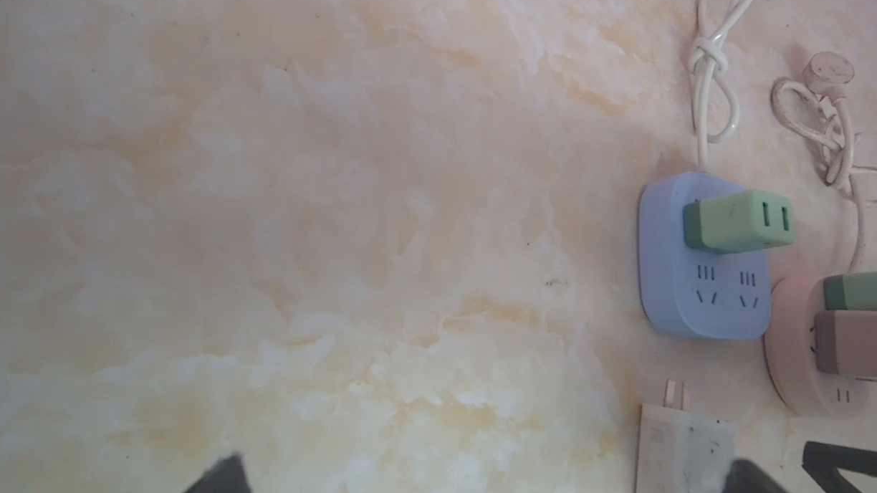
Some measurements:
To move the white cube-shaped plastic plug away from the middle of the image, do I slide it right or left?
Right
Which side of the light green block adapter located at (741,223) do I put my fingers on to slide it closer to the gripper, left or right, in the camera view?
Right
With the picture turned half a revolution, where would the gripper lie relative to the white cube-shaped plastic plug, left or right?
Right
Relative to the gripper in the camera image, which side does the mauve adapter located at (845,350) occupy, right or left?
Right
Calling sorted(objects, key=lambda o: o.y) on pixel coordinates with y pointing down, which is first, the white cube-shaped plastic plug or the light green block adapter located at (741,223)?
The light green block adapter
